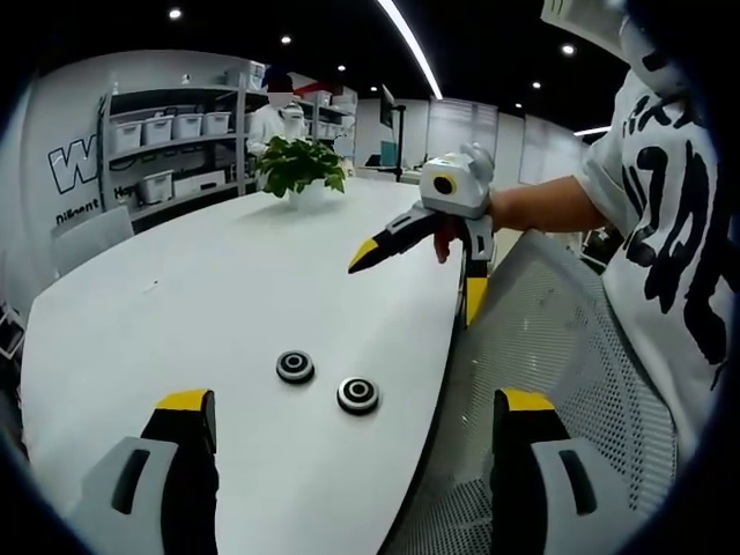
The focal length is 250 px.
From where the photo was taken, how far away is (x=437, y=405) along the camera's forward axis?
26.1 cm

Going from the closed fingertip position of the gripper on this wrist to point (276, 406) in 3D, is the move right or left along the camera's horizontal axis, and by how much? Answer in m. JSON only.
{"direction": "left", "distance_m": 0.098}

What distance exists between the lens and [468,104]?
4.086 m

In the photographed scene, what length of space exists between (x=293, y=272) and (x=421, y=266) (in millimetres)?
276

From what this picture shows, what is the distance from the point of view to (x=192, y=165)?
6.692 feet

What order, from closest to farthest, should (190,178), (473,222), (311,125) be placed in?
(473,222) → (190,178) → (311,125)

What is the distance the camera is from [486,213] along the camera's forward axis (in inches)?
10.86

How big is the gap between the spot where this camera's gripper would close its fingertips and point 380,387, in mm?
158

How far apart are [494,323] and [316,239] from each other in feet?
1.610

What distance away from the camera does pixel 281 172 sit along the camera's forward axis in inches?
31.61

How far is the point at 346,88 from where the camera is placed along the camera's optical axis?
3.916m

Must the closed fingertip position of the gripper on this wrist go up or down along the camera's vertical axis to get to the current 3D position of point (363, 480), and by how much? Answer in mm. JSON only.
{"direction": "down", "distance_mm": 118}

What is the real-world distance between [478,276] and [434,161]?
0.427ft

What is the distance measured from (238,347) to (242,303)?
10.6 centimetres

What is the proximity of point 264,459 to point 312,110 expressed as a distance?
3.988 metres

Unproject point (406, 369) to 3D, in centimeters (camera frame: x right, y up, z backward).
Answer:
(5.0, -10.8, -28.5)

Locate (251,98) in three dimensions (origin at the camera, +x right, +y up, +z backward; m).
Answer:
(-1.327, 2.127, -2.034)

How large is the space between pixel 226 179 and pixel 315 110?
1.751 metres

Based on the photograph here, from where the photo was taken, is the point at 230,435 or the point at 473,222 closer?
the point at 230,435

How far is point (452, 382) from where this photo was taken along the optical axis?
0.932 ft

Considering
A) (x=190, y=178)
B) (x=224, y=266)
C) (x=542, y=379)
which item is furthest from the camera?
(x=190, y=178)

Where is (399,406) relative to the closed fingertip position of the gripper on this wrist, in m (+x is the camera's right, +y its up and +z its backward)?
(0.033, -0.076, -0.124)

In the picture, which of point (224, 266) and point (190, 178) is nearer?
point (224, 266)

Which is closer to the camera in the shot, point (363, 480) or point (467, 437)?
point (363, 480)

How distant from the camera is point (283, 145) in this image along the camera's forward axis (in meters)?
0.800

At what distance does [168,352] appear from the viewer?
0.259 m

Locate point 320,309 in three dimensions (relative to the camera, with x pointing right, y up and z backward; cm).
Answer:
(-7.0, -4.4, -38.1)
